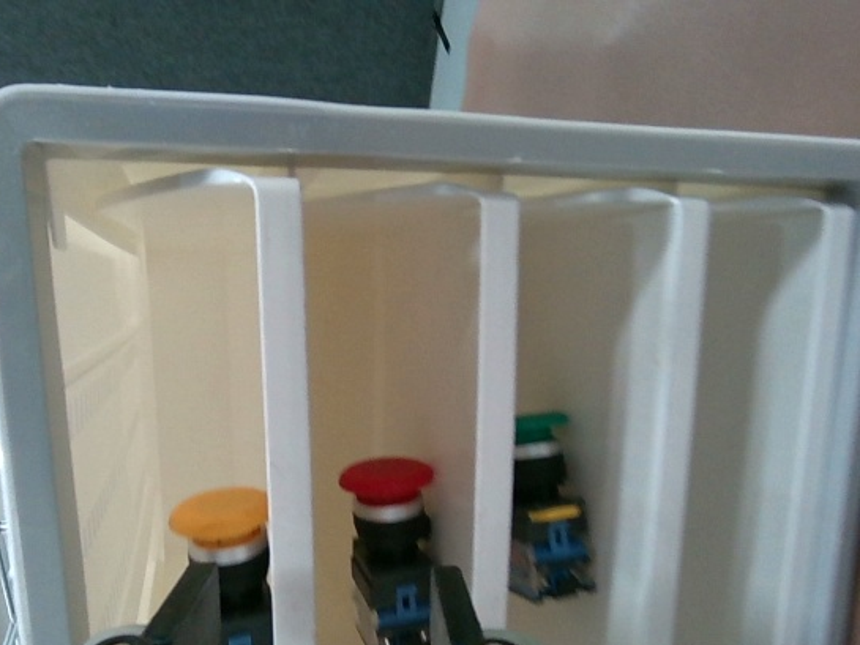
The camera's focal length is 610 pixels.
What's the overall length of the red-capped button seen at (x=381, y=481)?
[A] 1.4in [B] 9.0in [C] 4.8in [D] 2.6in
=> A
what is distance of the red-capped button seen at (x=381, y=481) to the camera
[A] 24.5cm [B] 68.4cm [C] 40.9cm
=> A
